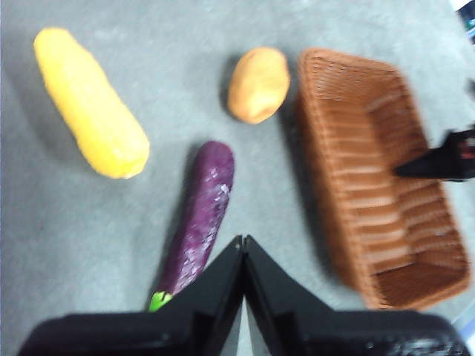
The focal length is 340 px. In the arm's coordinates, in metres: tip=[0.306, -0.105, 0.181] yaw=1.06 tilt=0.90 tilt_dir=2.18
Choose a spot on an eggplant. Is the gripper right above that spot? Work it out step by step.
Eggplant: at (206, 200)
Spot straight below the gripper: (141, 290)
Error right in the picture ≈ 0.035 m
Error up in the picture ≈ 0.068 m
Picture right, in the arm's axes = (cos(yaw), sin(yaw)) = (cos(1.06), sin(1.06)) = (0.489, 0.872)
Picture up, in the arm's axes = (-sin(yaw), cos(yaw)) = (-0.872, 0.489)
Move = error right * picture right + error up * picture up = 0.035 * (0.489, 0.872) + 0.068 * (-0.872, 0.489) = (-0.042, 0.064) m
Goal = tip + move = (0.306, -0.105) + (-0.042, 0.064) = (0.264, -0.041) m
Length of the move = sqrt((-0.042)^2 + 0.064^2) = 0.077 m
Lined up (within 0.02 m)? 0.077 >= 0.02, so no
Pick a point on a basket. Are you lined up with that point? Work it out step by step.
Basket: at (398, 251)
Spot straight below the gripper: (141, 290)
Error right in the picture ≈ 0.296 m
Error up in the picture ≈ 0.056 m
Picture right, in the arm's axes = (cos(yaw), sin(yaw)) = (cos(1.06), sin(1.06)) = (0.489, 0.872)
Picture up, in the arm's axes = (-sin(yaw), cos(yaw)) = (-0.872, 0.489)
Move = error right * picture right + error up * picture up = 0.296 * (0.489, 0.872) + 0.056 * (-0.872, 0.489) = (0.096, 0.285) m
Goal = tip + move = (0.306, -0.105) + (0.096, 0.285) = (0.402, 0.180) m
Length of the move = sqrt(0.096^2 + 0.285^2) = 0.301 m
Lined up (within 0.02 m)? 0.301 >= 0.02, so no
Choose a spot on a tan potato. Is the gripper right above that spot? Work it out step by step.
Tan potato: at (260, 84)
Spot straight below the gripper: (141, 290)
Error right in the picture ≈ 0.076 m
Error up in the picture ≈ 0.187 m
Picture right, in the arm's axes = (cos(yaw), sin(yaw)) = (cos(1.06), sin(1.06)) = (0.489, 0.872)
Picture up, in the arm's axes = (-sin(yaw), cos(yaw)) = (-0.872, 0.489)
Move = error right * picture right + error up * picture up = 0.076 * (0.489, 0.872) + 0.187 * (-0.872, 0.489) = (-0.126, 0.158) m
Goal = tip + move = (0.306, -0.105) + (-0.126, 0.158) = (0.180, 0.053) m
Length of the move = sqrt((-0.126)^2 + 0.158^2) = 0.202 m
Lined up (within 0.02 m)? 0.202 >= 0.02, so no
